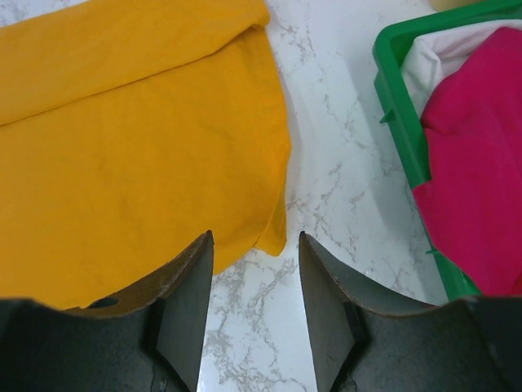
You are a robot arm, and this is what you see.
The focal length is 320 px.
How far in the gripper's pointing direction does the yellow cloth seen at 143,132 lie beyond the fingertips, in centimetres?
About 17.6 cm
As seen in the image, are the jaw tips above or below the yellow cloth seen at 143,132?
Below
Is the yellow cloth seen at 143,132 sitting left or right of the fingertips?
Left
